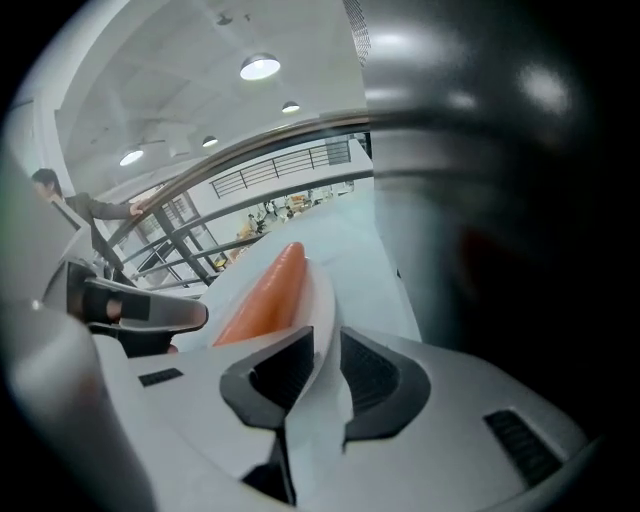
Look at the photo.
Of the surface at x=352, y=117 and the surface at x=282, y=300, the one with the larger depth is the surface at x=352, y=117.
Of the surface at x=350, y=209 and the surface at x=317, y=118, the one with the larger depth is the surface at x=317, y=118.
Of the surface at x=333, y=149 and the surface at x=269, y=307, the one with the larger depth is the surface at x=333, y=149.
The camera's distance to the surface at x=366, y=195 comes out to 35.4 centimeters.
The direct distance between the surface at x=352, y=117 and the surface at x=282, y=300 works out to 58.6 centimeters.
